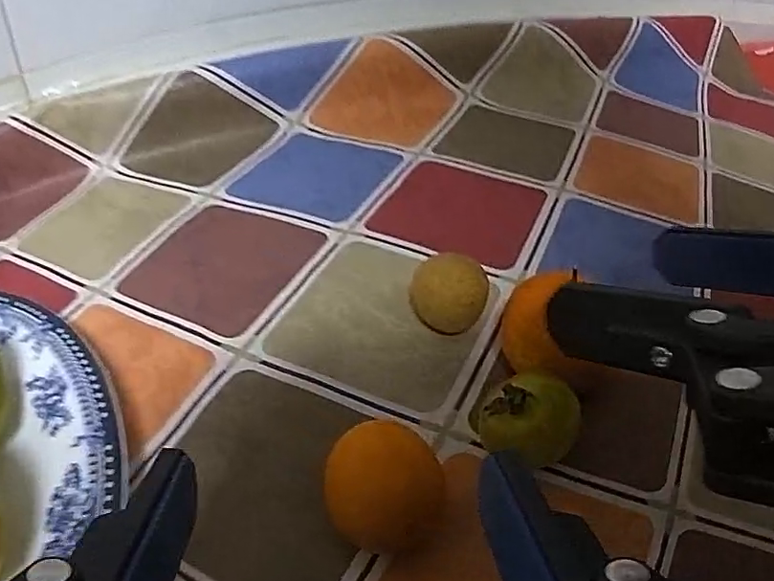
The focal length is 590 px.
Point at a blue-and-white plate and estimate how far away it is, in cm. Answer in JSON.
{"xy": [89, 401], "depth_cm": 17.8}
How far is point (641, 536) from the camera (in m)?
0.15
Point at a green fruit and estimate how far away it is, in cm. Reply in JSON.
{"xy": [527, 417], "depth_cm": 15.4}
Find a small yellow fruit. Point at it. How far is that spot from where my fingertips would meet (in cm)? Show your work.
Where the fingertips would meet: at (335, 462), depth ≈ 13.1 cm
Small yellow fruit: at (447, 290), depth ≈ 19.6 cm
Forward = object depth - fingertip depth = 19.6 - 13.1 = 6.5 cm
Right of the fingertips ≈ 3.7 cm
Down from the fingertips ≈ -4.1 cm
Total distance = √(forward² + right² + down²) = √(6.5² + 3.7² + (-4.1)²) = 8.5 cm
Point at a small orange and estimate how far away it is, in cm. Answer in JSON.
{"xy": [385, 484], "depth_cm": 14.0}
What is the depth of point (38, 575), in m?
0.07
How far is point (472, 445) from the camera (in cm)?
17.4
